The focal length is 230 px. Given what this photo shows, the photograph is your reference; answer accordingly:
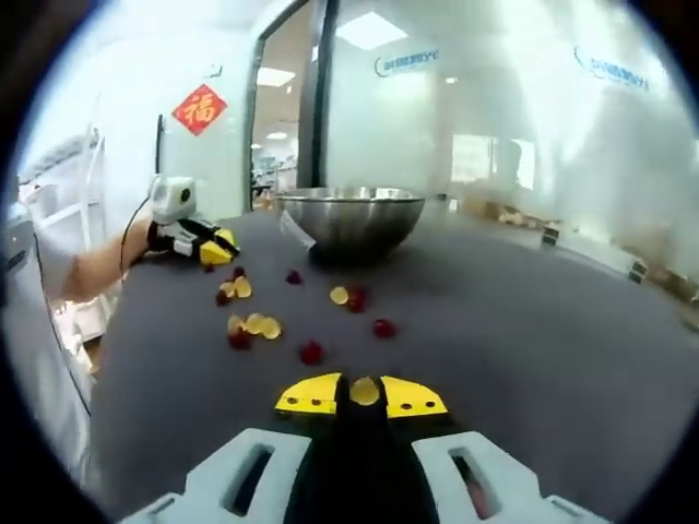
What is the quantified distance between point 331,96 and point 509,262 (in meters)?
0.91

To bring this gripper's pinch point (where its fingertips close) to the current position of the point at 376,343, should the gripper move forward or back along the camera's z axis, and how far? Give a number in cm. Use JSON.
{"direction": "forward", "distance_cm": 2.8}

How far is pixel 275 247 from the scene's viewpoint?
354 millimetres

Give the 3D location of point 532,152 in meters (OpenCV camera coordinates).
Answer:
(0.423, -0.284, 0.395)

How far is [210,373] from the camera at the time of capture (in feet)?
0.36

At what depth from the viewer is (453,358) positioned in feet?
0.45

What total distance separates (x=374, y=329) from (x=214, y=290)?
0.17m

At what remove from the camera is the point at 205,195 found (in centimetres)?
141.3

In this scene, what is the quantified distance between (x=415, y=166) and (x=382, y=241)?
48.7cm

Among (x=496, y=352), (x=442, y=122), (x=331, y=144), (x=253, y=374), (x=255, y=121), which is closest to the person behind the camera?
(x=253, y=374)

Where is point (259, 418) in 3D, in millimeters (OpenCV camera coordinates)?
(-51, 76, 90)

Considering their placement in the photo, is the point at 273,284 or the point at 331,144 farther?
the point at 331,144

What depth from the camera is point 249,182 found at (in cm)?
158.8

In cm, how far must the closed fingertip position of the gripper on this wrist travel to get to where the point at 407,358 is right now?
2.4

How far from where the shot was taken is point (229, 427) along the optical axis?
81mm

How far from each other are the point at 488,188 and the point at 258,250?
554 mm

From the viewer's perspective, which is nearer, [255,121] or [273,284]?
[273,284]

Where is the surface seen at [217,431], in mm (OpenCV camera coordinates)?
(-70, 81, 76)

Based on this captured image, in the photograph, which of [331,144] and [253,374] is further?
[331,144]

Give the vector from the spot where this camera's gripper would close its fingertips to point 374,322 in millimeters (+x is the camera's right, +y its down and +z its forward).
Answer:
(0, -12, 52)

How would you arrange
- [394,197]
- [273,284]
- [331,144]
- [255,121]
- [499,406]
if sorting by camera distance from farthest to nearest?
[255,121]
[331,144]
[394,197]
[273,284]
[499,406]

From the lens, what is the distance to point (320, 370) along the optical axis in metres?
0.13

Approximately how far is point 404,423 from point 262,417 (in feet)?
0.24

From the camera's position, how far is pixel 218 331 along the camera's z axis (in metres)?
0.15

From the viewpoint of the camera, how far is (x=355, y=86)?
2.193 ft

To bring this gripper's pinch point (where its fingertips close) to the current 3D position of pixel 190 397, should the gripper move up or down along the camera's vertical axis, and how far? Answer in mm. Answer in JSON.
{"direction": "down", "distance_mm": 19}

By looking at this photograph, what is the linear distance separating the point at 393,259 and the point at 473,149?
0.43 meters
